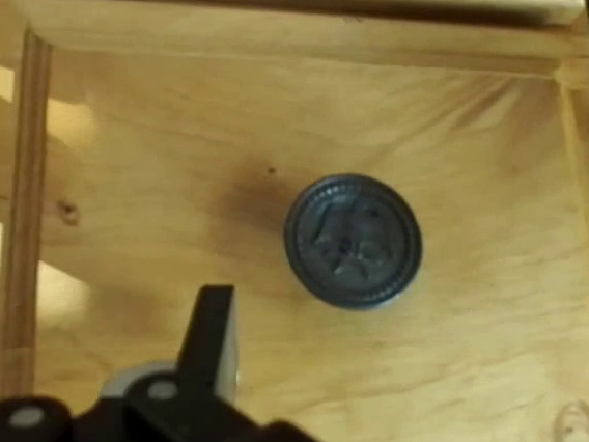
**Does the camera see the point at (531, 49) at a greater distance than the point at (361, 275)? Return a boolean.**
true

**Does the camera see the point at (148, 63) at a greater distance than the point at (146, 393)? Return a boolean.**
true

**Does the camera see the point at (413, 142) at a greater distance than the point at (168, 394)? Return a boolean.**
true

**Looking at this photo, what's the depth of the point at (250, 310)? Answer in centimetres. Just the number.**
17.7

